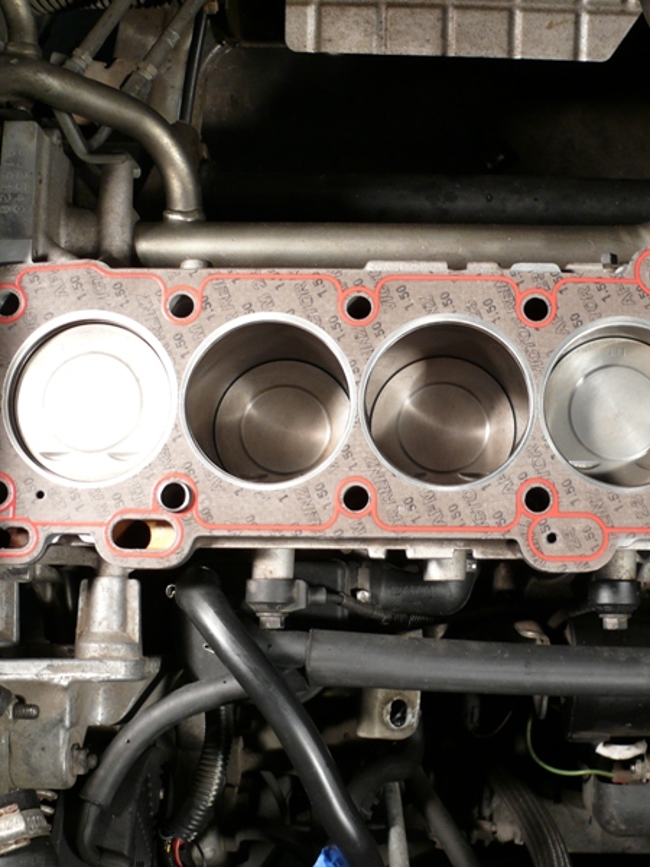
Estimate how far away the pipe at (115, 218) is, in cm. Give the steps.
Edge pixels: (122, 157), (124, 266)
Real size ~ 6.7 cm
Apparent size = sqrt((124 - 122)**2 + (266 - 157)**2) = 109 px
Focal length ~ 1170 px
Distance = focal length * real size / apparent size = 1170 * 6.7 / 109 = 71.9 cm
